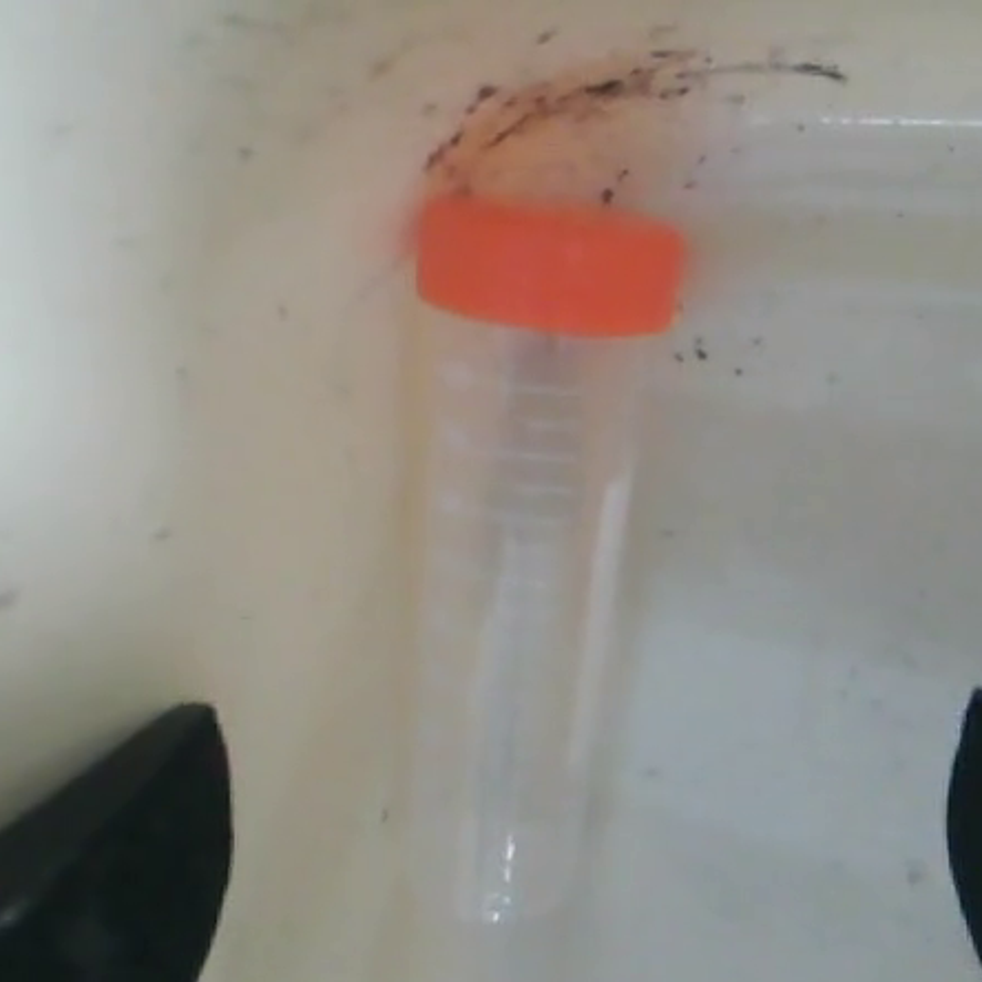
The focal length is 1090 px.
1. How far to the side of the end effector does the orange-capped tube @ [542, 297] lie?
Roughly 0.5 cm left for the orange-capped tube @ [542, 297].
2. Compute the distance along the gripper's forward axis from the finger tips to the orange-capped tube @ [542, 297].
2.7 cm more.
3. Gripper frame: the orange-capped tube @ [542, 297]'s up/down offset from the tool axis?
Jog 4.8 cm up.
